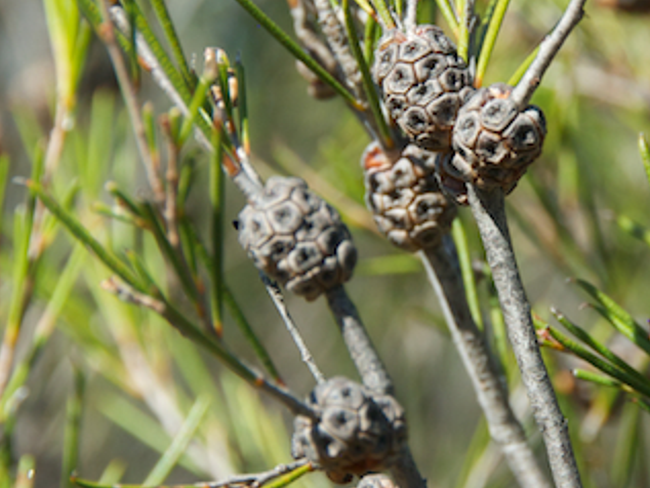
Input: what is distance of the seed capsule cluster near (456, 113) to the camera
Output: 12.2 centimeters
